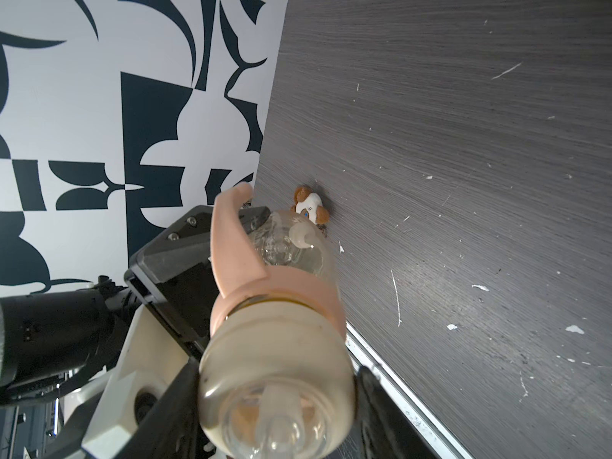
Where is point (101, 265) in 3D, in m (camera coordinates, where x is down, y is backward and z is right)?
(0.080, -0.569, -0.485)

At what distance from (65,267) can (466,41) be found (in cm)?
79.1

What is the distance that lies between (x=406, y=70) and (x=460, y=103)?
0.282 ft

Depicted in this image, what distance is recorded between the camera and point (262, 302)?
0.097 meters

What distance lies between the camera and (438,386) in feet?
1.175

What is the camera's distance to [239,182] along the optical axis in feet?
2.322

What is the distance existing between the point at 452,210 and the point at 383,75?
20.1 centimetres

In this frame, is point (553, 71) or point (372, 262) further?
point (372, 262)

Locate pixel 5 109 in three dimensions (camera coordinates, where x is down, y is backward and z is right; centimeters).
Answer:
(-18.1, -37.5, -48.5)

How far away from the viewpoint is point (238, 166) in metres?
0.684

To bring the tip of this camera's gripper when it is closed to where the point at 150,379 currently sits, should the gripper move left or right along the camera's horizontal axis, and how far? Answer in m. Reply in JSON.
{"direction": "left", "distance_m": 0.078}

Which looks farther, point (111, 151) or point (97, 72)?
point (111, 151)

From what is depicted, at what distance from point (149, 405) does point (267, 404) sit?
89mm

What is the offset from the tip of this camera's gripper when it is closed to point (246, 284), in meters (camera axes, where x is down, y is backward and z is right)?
(-0.030, -0.012, -0.018)

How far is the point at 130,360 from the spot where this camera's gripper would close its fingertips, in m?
0.105

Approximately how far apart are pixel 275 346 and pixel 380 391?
0.036m

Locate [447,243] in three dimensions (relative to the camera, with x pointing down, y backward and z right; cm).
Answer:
(1.6, -33.6, 17.4)

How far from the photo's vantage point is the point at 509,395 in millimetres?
302

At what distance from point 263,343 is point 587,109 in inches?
12.97

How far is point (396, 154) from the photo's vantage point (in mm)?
375

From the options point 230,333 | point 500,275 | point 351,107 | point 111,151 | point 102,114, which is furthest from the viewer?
point 111,151

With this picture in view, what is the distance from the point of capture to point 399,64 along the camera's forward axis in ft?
1.187

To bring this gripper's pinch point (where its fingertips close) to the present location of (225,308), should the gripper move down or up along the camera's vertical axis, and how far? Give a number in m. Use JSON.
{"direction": "up", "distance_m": 0.022}

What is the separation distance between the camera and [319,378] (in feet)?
0.268

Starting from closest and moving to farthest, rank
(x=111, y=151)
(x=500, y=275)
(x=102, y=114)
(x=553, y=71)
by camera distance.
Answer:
(x=553, y=71) → (x=500, y=275) → (x=102, y=114) → (x=111, y=151)

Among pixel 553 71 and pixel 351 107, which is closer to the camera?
pixel 553 71

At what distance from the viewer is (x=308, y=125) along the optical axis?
0.503 m
